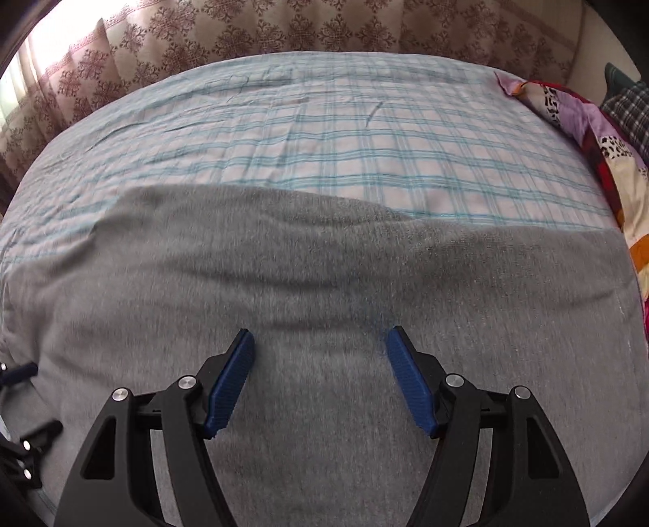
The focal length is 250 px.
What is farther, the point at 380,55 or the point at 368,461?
the point at 380,55

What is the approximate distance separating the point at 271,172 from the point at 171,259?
10.6cm

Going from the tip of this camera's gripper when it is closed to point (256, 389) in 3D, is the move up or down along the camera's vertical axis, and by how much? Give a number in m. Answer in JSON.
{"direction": "down", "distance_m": 0.022}

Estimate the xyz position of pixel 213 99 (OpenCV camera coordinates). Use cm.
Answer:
(-16.4, -25.6, 29.0)

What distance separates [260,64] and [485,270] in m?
0.470

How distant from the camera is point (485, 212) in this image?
0.518 feet

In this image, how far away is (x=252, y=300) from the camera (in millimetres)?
128

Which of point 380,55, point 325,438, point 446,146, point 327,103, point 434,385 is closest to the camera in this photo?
point 434,385

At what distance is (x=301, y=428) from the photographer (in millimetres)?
99

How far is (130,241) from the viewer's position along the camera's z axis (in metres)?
0.151

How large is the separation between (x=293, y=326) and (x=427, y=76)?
415mm

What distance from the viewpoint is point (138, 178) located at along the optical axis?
0.677 ft

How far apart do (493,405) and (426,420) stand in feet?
0.086

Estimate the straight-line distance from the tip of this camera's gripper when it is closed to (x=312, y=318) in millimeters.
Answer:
14

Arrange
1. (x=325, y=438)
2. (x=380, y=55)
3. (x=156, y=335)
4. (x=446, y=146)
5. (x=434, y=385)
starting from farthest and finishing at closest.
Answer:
(x=380, y=55) > (x=446, y=146) > (x=156, y=335) > (x=325, y=438) > (x=434, y=385)

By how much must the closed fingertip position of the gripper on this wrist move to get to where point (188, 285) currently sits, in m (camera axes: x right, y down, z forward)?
(-0.078, -0.026, 0.002)

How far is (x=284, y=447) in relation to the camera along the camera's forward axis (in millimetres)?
94

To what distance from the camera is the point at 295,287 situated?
12.8 centimetres

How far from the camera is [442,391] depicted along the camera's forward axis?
0.068 metres

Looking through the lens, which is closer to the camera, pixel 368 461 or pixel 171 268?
pixel 368 461

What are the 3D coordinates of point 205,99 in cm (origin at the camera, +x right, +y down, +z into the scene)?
(-18.1, -26.3, 29.3)

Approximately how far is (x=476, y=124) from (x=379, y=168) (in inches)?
6.82

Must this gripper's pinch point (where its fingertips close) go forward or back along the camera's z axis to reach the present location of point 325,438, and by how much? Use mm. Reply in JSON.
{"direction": "back", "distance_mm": 34}

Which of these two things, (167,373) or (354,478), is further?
(167,373)

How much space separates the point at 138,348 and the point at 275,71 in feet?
1.343

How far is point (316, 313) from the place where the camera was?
12.4 cm

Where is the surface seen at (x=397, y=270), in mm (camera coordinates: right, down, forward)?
(38, 1, 122)
